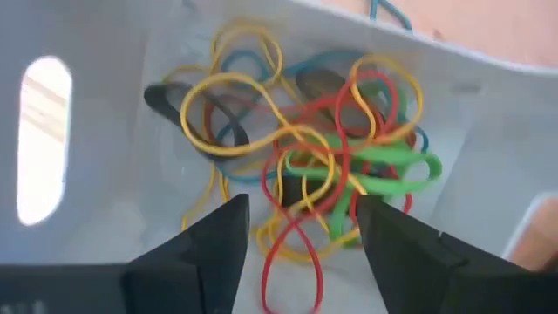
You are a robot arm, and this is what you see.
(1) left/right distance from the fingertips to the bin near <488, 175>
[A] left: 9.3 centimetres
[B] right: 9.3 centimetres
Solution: [B]
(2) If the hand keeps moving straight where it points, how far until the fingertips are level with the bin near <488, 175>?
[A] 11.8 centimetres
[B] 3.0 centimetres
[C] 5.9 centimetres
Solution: [B]
